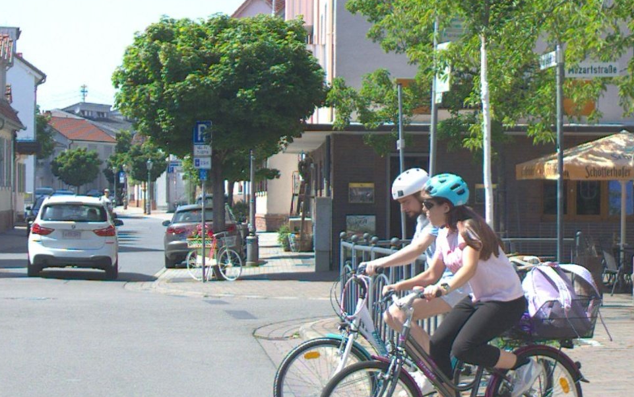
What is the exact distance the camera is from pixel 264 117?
43.4m

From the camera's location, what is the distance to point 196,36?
43.0 metres

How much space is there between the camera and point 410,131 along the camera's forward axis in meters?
40.6

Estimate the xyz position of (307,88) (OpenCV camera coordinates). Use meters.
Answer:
(-0.17, -2.01, 41.86)

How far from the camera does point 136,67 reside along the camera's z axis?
43.3 metres

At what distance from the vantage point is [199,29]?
142 ft

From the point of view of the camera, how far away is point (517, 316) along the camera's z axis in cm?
1134

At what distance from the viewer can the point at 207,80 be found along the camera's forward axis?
4166 cm

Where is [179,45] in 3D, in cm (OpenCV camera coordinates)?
(-257, -284, 4243)

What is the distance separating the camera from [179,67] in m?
42.5

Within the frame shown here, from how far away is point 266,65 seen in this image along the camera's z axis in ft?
138
